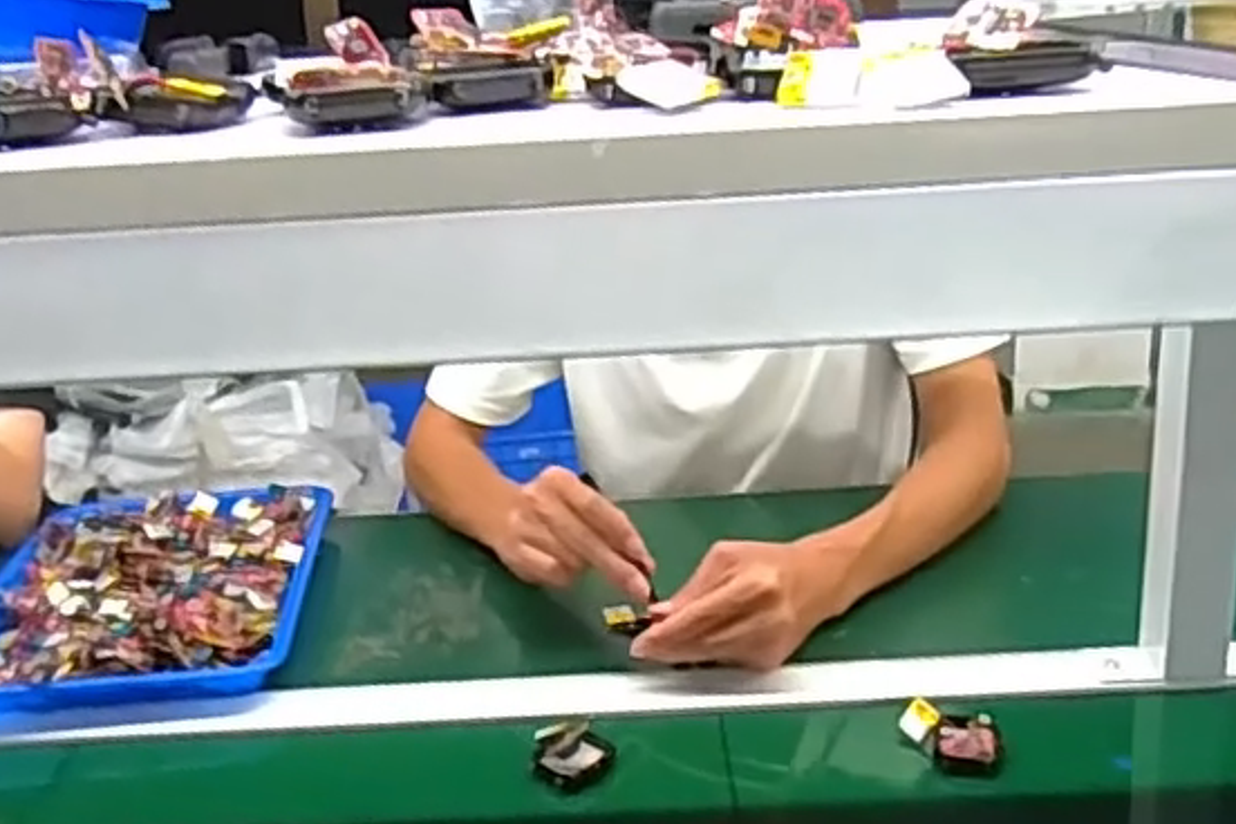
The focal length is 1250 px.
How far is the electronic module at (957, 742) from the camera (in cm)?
74.5
